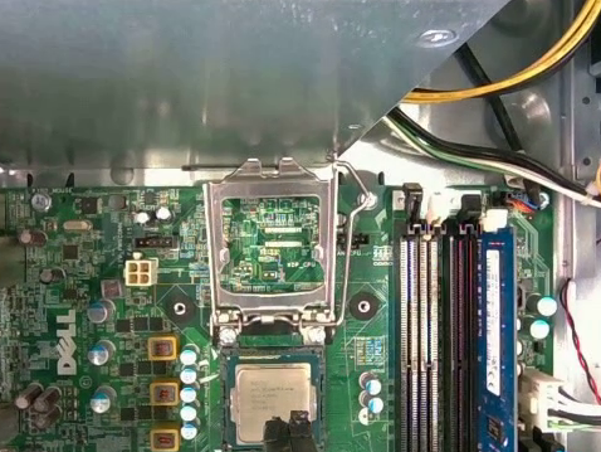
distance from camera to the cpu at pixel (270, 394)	20 centimetres
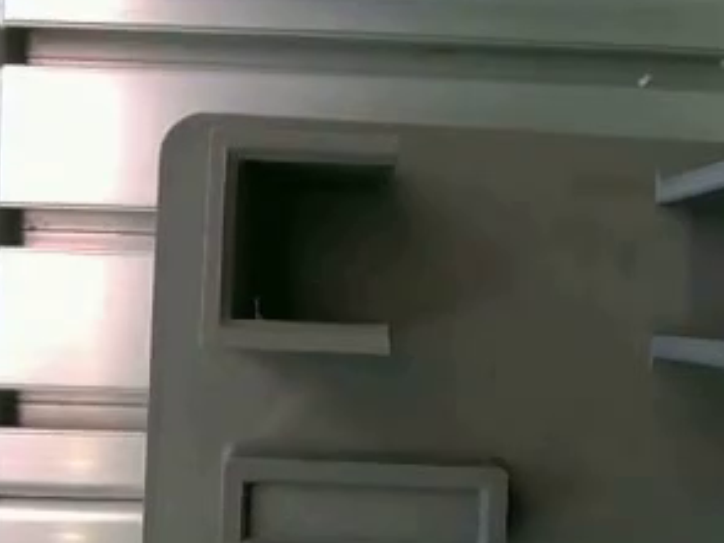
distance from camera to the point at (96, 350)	21 centimetres
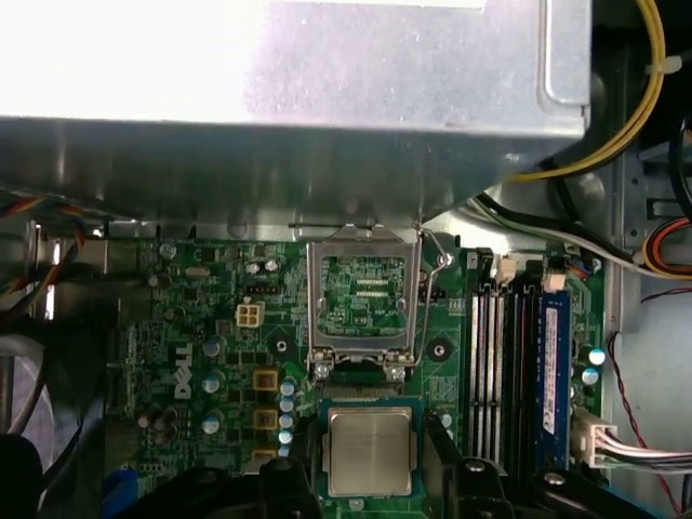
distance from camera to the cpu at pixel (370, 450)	15 centimetres
